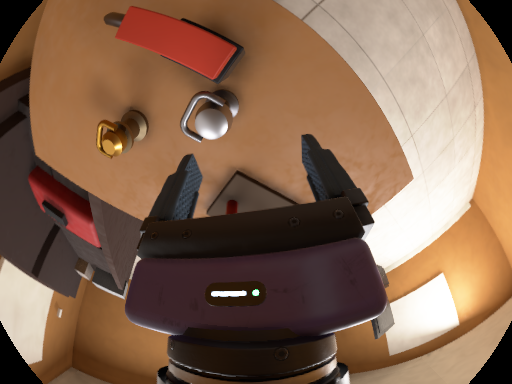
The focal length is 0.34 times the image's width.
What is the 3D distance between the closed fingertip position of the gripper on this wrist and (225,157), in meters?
0.14

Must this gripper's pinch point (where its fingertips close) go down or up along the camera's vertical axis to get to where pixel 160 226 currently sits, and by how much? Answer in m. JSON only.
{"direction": "down", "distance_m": 0.048}

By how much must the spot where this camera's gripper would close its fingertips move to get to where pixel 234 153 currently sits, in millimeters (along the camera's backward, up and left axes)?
(-131, 32, 29)

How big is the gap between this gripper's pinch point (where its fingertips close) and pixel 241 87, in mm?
128

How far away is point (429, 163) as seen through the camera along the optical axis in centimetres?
113.4

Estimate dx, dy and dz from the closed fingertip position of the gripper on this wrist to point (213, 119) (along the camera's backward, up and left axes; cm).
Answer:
(-0.5, 3.9, 3.5)

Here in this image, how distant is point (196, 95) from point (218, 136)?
0.161 feet

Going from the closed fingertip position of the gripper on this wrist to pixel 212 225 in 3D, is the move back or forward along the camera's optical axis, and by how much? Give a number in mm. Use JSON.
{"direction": "back", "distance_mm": 83}

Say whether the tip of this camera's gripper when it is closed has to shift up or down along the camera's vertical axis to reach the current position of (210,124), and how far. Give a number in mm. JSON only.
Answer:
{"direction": "up", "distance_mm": 35}

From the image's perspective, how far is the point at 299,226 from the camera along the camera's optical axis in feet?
0.20

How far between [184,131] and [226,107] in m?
0.05

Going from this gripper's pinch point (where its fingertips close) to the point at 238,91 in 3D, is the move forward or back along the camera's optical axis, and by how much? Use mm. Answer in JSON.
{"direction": "forward", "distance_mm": 62}

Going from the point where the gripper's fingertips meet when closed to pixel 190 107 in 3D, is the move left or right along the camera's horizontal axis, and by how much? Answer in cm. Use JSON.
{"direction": "left", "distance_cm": 5.8}

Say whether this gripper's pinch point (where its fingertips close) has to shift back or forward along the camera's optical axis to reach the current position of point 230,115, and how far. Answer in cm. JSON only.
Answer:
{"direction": "forward", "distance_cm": 1.9}

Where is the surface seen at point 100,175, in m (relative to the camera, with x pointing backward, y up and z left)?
(-0.287, 0.039, 0.365)

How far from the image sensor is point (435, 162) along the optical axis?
44.14 inches

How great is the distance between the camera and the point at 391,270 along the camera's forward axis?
3.14m

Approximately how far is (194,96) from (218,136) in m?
0.05

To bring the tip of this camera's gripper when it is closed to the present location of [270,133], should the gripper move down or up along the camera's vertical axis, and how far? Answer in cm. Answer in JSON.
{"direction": "up", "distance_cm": 6.0}

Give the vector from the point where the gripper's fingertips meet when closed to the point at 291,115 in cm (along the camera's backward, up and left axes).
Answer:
(-8.9, 8.3, -6.0)
